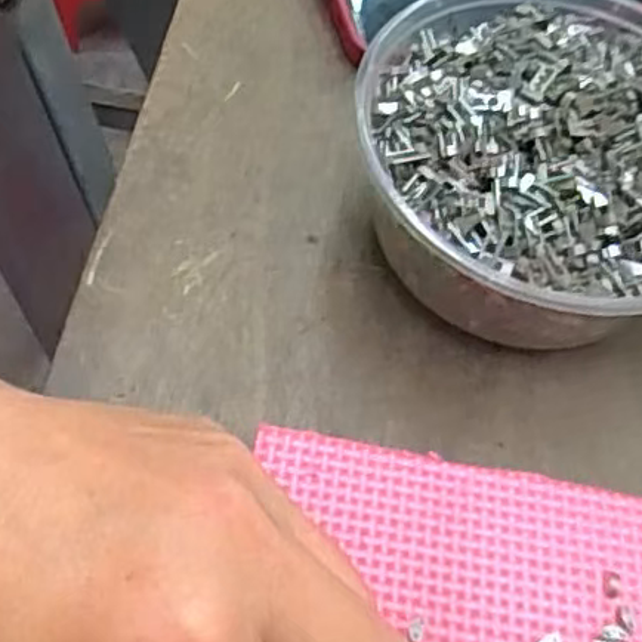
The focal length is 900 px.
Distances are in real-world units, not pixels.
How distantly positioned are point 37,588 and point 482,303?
14.5 cm

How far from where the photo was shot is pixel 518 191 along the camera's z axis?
237 millimetres

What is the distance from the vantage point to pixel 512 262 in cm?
23.0

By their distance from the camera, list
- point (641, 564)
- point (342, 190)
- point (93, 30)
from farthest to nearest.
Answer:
point (93, 30), point (342, 190), point (641, 564)

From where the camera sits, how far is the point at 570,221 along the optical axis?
23.7 cm

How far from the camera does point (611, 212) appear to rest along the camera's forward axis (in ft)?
0.778

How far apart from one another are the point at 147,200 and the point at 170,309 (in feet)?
0.143

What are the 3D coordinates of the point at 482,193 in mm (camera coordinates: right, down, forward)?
(42, -34, 238)

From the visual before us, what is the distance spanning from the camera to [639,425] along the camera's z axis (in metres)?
0.279

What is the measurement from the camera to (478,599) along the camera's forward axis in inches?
9.18

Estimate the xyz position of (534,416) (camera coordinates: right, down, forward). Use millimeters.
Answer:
(62, 27, 276)

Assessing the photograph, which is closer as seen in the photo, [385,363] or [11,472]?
[11,472]

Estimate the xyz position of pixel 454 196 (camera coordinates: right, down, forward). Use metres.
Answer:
(0.035, -0.033, 0.239)

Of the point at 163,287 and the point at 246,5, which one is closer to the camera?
the point at 163,287

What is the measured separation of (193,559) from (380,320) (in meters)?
0.144

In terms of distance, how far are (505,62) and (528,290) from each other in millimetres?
75

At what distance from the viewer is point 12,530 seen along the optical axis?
156 mm

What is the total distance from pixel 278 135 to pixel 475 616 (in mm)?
168

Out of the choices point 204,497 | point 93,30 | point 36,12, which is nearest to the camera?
point 204,497

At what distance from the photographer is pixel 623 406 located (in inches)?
11.06

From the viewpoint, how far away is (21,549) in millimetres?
154

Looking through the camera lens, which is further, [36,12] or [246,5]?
[36,12]

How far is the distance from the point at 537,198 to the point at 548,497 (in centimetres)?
7.8
